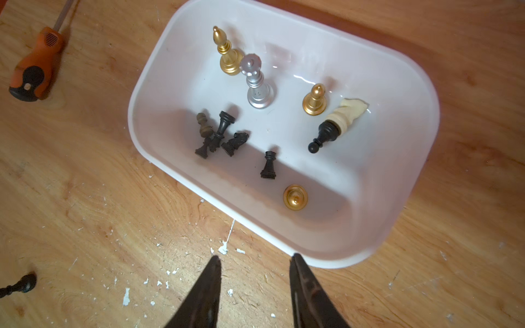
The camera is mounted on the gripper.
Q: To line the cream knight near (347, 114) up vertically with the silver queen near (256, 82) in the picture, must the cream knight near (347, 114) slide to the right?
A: no
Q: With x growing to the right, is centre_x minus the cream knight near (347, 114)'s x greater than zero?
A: no
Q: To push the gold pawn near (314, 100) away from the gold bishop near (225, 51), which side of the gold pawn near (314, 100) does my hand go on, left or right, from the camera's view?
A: left
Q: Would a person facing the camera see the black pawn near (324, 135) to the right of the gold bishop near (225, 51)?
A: no
